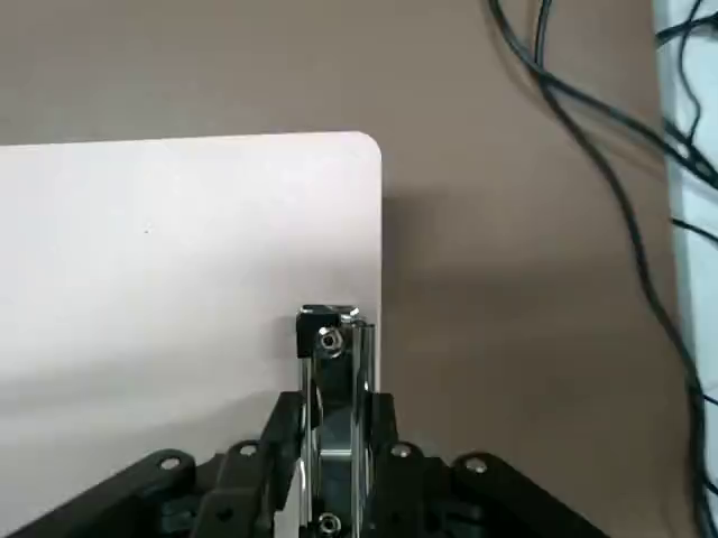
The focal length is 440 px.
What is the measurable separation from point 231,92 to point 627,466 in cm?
36.6

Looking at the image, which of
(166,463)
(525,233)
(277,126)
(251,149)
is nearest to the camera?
(166,463)

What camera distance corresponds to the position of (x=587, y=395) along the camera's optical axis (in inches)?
11.76

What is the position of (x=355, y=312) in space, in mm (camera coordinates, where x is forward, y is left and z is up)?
(154, 2, -13)

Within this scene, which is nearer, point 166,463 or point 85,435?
point 166,463

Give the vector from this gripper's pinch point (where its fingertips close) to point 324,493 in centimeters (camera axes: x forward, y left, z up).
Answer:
(-0.8, 0.4, -2.4)

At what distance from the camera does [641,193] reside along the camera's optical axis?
28.8cm

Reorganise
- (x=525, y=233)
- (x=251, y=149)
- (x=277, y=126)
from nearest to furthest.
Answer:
(x=251, y=149) → (x=277, y=126) → (x=525, y=233)

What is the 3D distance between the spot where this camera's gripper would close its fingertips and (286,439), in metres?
0.038

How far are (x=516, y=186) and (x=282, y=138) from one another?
17.7cm

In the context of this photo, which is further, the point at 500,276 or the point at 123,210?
the point at 500,276

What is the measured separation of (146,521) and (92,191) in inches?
4.60

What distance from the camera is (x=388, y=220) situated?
0.275 meters

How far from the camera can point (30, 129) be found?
250mm

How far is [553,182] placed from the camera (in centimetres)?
28.1

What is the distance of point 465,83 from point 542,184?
0.081m

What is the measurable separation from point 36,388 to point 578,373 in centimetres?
30.4

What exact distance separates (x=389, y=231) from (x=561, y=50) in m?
0.158

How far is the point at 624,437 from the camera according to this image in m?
0.304

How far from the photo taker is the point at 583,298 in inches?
11.48

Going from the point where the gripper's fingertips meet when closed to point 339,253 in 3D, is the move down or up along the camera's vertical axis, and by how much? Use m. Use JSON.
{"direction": "up", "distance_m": 0.059}

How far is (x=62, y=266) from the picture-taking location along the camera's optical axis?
0.526 ft

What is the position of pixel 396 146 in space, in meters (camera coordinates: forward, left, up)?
(0.270, -0.022, 0.080)

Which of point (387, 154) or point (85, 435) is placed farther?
point (387, 154)

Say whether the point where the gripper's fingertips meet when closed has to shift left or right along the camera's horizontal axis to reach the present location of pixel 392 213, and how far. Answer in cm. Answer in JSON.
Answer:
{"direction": "right", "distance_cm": 2.8}

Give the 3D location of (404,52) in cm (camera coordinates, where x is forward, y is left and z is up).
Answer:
(26.4, -2.7, 13.6)

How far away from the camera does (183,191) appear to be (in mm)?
158
